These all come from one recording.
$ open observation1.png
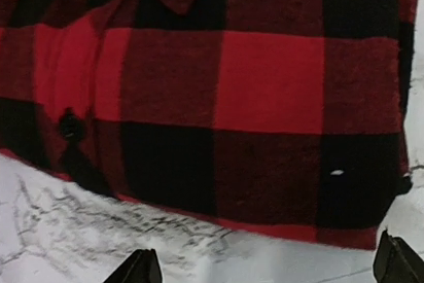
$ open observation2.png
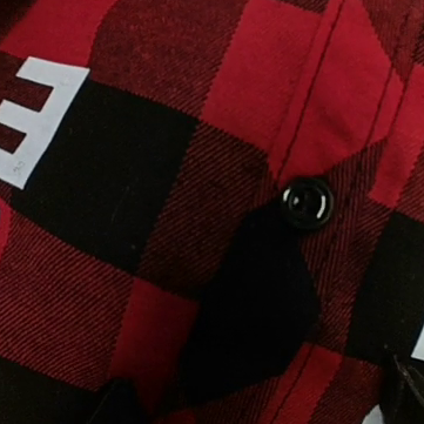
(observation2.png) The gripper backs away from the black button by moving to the left.
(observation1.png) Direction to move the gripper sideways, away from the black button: right.
